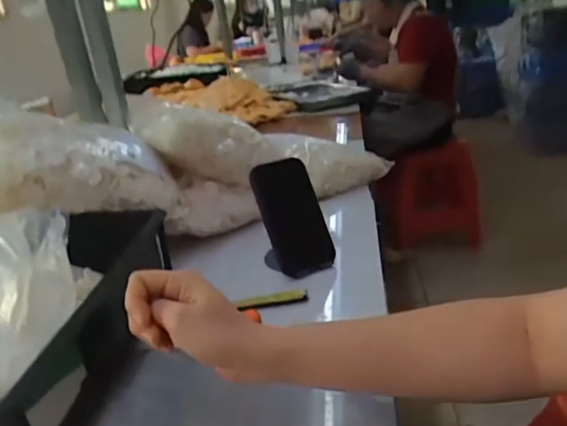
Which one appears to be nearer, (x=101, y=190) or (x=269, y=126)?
(x=101, y=190)

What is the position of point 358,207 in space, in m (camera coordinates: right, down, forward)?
(0.134, -0.009, 0.882)

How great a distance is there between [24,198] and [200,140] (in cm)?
23.5

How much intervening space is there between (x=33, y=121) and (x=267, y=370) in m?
0.498

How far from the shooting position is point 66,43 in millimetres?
827

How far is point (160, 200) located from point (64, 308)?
0.261m

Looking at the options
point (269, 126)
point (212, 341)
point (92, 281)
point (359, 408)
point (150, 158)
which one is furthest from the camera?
point (269, 126)

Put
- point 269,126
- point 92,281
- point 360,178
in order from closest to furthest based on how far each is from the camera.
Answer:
point 92,281 → point 360,178 → point 269,126

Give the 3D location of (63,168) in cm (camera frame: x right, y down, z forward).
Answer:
(-26.7, -5.4, 62.9)

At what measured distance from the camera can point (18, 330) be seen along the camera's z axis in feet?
1.438

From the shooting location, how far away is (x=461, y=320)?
38.6 centimetres

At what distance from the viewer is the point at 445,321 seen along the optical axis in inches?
15.33

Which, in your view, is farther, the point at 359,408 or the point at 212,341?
the point at 359,408

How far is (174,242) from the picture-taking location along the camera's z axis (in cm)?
74.5

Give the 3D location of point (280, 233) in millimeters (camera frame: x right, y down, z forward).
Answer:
(-4, 27, 658)

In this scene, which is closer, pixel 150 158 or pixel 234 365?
pixel 234 365

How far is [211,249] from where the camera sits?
0.758 m

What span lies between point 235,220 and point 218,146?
0.376 ft

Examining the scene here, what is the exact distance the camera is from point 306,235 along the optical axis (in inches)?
26.10

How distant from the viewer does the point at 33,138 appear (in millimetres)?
648

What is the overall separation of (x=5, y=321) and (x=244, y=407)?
21.8 cm

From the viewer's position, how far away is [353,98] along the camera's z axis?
6.255 ft

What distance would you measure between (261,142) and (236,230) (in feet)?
0.506
